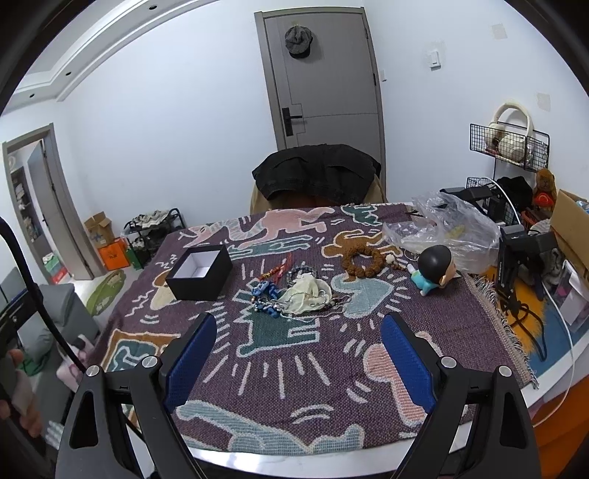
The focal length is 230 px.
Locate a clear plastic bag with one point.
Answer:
[445,228]

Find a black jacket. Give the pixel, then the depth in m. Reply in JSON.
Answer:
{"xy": [316, 175], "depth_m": 0.833}

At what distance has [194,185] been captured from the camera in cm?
180.9

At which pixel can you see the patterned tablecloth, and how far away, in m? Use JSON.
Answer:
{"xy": [294, 353], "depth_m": 0.301}

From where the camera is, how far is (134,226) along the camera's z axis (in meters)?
1.74

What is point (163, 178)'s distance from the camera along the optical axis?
1.74 metres

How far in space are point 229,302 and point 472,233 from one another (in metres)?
0.48

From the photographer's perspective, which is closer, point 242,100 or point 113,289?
point 242,100

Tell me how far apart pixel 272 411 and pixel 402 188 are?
5.461 feet

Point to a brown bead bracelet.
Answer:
[362, 261]

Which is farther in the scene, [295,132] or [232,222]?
[295,132]

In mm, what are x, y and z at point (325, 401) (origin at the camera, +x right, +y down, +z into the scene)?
(34, 180, 233)

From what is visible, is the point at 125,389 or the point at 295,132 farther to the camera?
the point at 295,132

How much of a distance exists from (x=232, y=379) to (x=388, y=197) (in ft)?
6.31

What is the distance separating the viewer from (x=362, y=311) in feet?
1.13

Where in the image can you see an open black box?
(200,271)

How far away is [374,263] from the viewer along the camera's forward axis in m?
0.42

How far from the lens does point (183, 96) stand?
53.52 inches

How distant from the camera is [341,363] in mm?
276

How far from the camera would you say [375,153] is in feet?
5.62

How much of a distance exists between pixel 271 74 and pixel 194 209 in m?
1.37

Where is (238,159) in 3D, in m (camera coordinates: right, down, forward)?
(-0.491, -0.781, 1.720)
